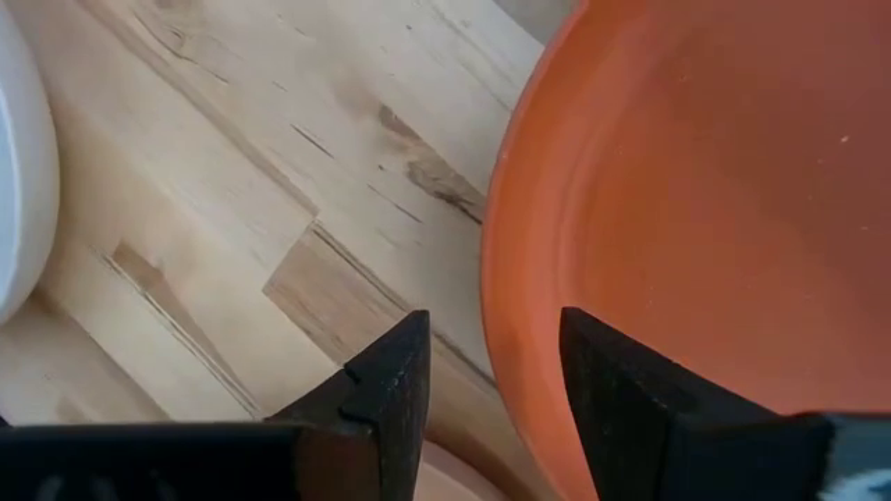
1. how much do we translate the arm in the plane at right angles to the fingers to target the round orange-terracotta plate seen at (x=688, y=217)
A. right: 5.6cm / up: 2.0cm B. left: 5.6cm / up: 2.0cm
A.
